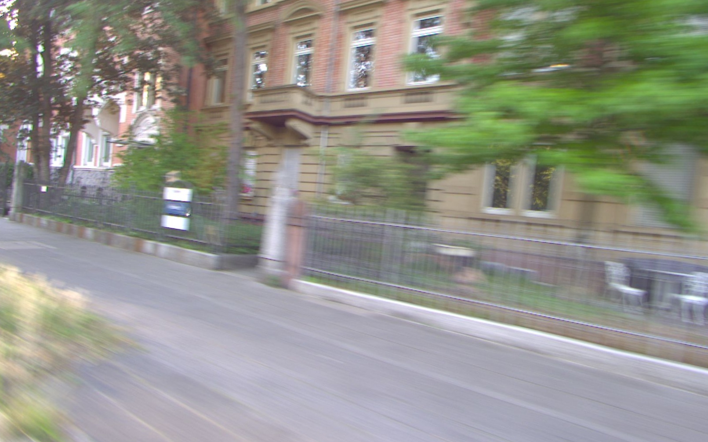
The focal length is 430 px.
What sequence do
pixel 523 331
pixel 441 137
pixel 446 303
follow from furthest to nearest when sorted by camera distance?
pixel 446 303 > pixel 441 137 > pixel 523 331

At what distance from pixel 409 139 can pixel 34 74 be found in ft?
45.3

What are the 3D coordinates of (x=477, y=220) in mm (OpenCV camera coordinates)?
(3228, -24, 11244)

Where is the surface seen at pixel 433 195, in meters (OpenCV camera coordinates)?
(2.24, -0.69, 12.22)

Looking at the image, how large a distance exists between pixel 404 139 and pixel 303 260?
2.54 meters

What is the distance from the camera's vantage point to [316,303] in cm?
629

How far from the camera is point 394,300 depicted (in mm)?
6051

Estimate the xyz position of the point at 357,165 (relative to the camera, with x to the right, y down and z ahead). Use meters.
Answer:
(0.06, -0.81, 6.70)

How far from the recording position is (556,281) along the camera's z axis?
977 cm

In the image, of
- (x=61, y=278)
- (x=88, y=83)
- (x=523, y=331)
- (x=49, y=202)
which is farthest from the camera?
(x=49, y=202)

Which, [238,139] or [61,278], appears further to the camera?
[238,139]

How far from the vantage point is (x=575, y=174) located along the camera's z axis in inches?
215

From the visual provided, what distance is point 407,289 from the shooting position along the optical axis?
676cm

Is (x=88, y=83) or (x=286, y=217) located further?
(x=88, y=83)

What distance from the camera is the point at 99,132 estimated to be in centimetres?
2473

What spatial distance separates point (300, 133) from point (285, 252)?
7996 millimetres

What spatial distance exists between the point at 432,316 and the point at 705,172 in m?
7.19

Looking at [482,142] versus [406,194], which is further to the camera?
[406,194]

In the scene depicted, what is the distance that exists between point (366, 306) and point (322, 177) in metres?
8.98

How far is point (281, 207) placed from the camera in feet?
23.9

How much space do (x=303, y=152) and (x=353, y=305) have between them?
31.4ft

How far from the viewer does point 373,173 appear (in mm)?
7113

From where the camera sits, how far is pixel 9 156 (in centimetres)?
3284
